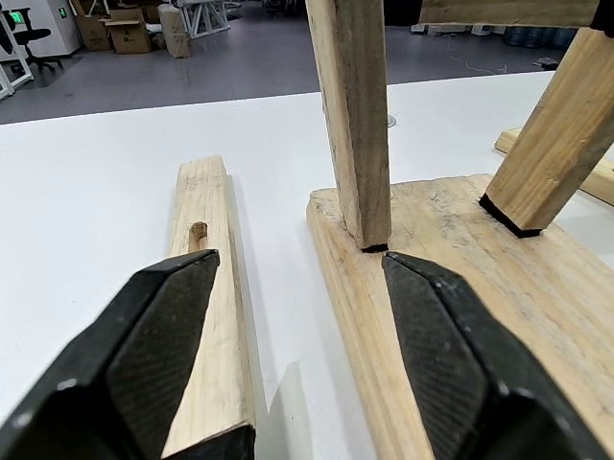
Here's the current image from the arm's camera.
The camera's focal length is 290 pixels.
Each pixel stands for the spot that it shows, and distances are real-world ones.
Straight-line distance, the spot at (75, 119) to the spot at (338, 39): 39.3 centimeters.
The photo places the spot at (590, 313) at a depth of 13.2 centimeters.
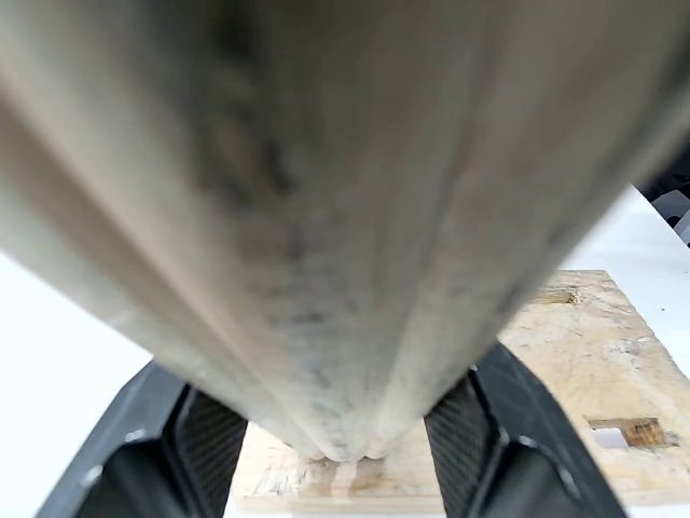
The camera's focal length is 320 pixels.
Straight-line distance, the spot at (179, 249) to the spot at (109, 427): 3.8 centimeters.
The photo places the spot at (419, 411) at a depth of 7.4 centimeters.
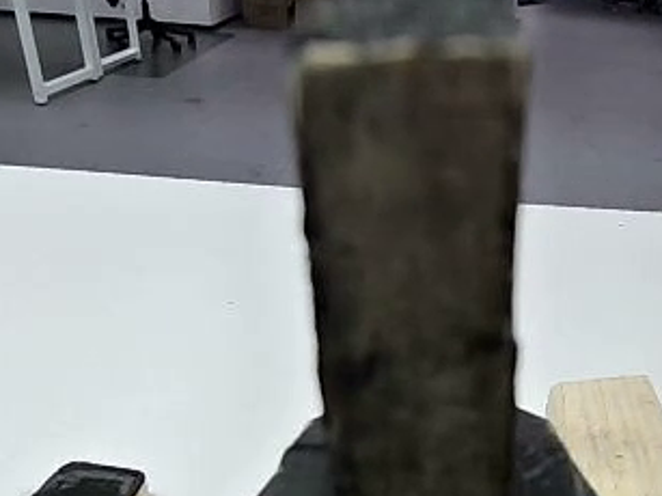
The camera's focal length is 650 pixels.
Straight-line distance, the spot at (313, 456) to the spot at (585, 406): 12.9 centimeters.
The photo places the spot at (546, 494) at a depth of 6.1 centimeters.
